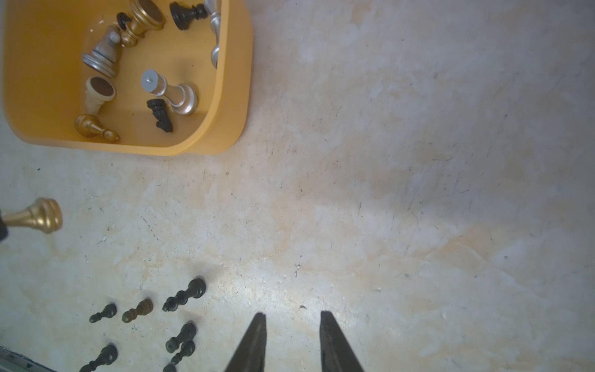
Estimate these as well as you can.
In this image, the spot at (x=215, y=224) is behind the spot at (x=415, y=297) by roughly 4.5cm.
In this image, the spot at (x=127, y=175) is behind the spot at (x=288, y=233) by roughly 4.8cm.
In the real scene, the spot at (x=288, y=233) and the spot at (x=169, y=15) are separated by 25.3cm, point to point.
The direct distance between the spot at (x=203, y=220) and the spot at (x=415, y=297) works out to 21.5cm.
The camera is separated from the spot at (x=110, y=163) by 25.7cm.
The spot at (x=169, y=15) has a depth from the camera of 22.6cm.
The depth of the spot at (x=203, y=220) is 22.6cm.
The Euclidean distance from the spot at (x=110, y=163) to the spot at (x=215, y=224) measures 16.1cm.
